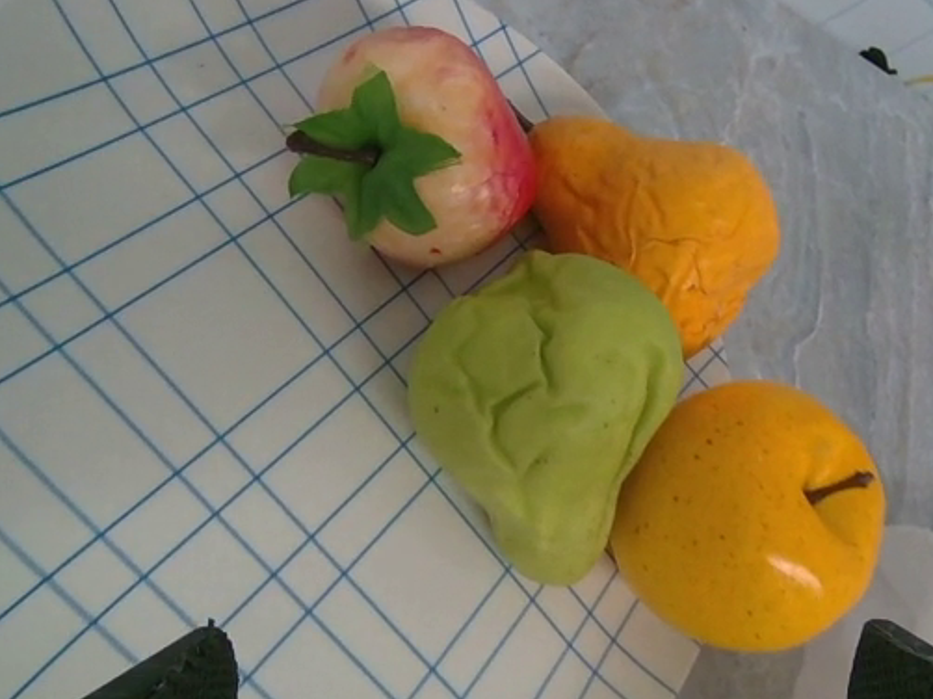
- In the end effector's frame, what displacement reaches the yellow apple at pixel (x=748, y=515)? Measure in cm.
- Move the gripper 5.3 cm right, 3.5 cm down and 8.3 cm forward.
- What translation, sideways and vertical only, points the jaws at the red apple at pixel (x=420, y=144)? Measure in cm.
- Just 2.7 cm left and 5.1 cm up.
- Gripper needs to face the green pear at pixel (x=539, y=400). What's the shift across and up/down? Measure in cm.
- About 0.0 cm left and 0.1 cm up.
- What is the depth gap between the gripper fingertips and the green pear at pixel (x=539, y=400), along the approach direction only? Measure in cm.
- About 7.5 cm, forward only.
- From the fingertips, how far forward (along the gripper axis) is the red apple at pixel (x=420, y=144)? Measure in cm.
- About 10.3 cm along the axis.
